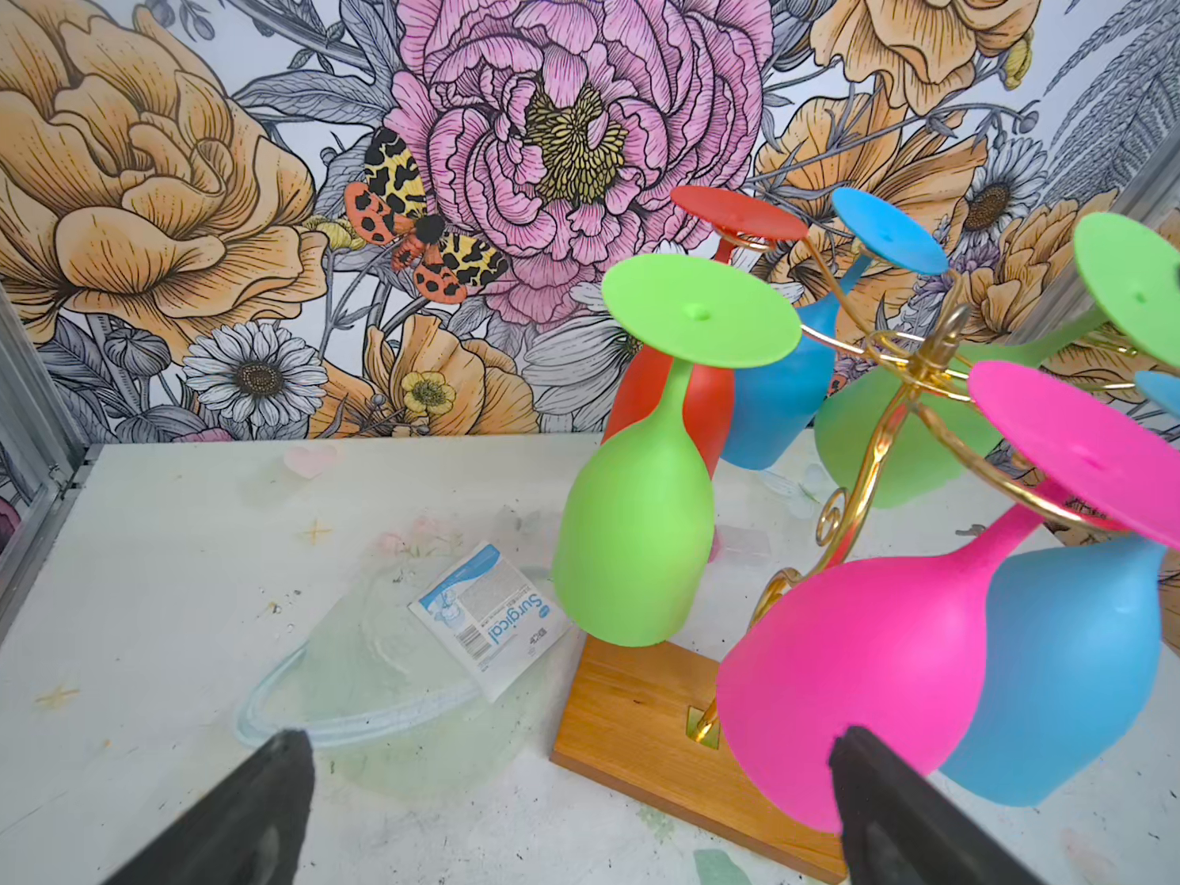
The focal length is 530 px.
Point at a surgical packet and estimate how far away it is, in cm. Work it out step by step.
Pixel: (486, 616)
Endpoints: (447, 572), (532, 663)
Apparent size = sqrt((532 - 447)**2 + (663 - 572)**2) = 125 px
Physical size ~ 10.9 cm
Depth = focal length * physical size / apparent size = 530 * 10.9 / 125 = 46.2 cm
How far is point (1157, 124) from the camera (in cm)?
62.2
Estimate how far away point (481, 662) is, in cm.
44.2
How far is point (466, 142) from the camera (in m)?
0.47
